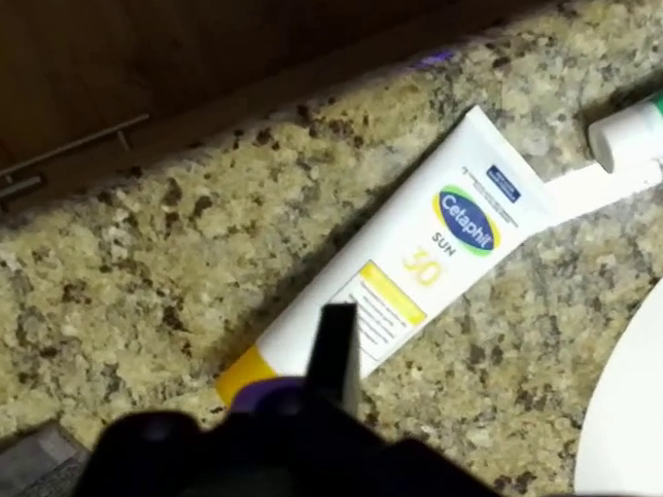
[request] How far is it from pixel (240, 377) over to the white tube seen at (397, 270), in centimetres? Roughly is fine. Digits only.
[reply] 8
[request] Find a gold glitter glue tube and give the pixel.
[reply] no gold glitter glue tube in view
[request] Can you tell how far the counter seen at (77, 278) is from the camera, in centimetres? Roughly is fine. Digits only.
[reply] 34
